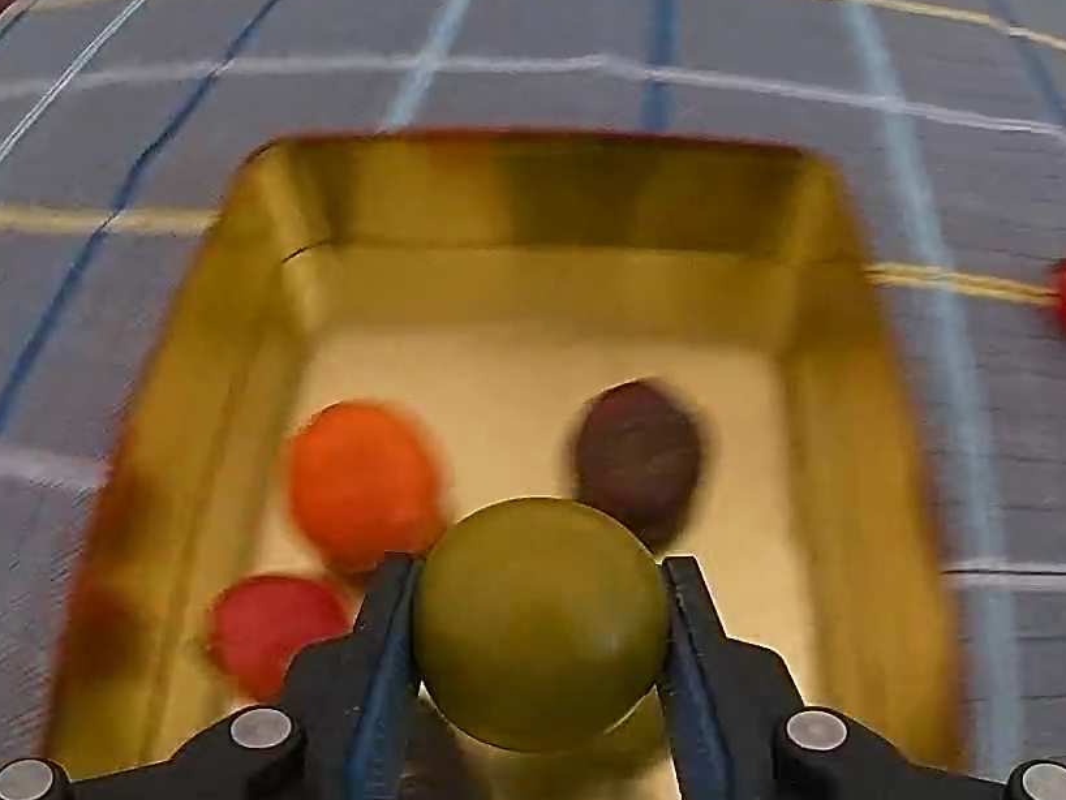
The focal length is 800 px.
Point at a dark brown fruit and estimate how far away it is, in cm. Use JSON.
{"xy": [635, 442], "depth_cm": 19.0}
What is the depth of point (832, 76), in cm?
33.1
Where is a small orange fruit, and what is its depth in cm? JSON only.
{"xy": [360, 472], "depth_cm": 17.9}
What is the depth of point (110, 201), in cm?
29.2
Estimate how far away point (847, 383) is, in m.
0.204
